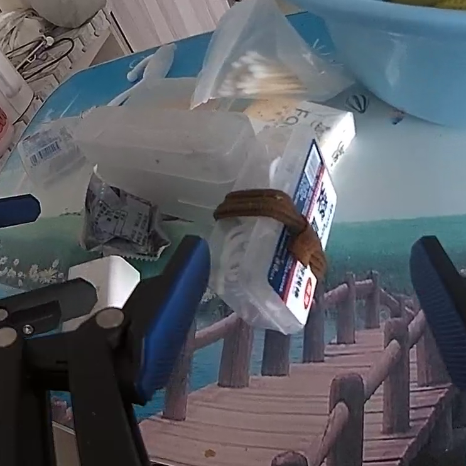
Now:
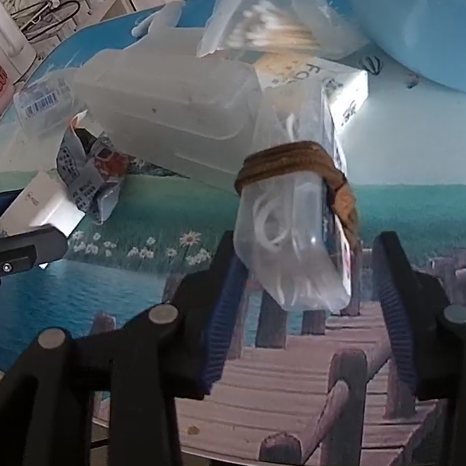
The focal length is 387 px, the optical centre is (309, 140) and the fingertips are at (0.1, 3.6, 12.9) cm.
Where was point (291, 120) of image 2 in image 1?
[275, 165]
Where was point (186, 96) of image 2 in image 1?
[187, 147]
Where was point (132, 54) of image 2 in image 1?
[129, 110]
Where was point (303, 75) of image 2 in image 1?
[293, 120]
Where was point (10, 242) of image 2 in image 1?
[30, 299]
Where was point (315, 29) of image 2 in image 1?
[301, 74]
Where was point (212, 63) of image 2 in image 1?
[208, 116]
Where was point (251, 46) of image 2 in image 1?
[241, 94]
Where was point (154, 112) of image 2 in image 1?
[157, 163]
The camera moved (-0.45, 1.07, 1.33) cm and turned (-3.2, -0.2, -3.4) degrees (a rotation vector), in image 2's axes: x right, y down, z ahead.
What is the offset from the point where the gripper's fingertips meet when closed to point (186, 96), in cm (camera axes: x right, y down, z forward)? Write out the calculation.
In image 1: (187, 147)
Lens distortion: too large to triangulate
Estimated depth ≈ 14.8 cm
Right of the camera ≈ -4.9 cm
Down from the camera ≈ -1.8 cm
From the fingertips = (right, down, depth) − fingertips = (-4.9, -1.8, 14.8) − (0.1, 3.6, 12.9) = (-5.0, -5.4, 1.9) cm
Between the fingers? no
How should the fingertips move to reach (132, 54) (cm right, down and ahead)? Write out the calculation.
In image 1: (129, 110)
Lens distortion: too large to triangulate
Estimated depth ≈ 18.1 cm
Right of the camera ≈ -9.1 cm
Down from the camera ≈ -4.4 cm
From the fingertips = (right, down, depth) − fingertips = (-9.1, -4.4, 18.1) − (0.1, 3.6, 12.9) = (-9.2, -8.0, 5.2) cm
Between the fingers? no
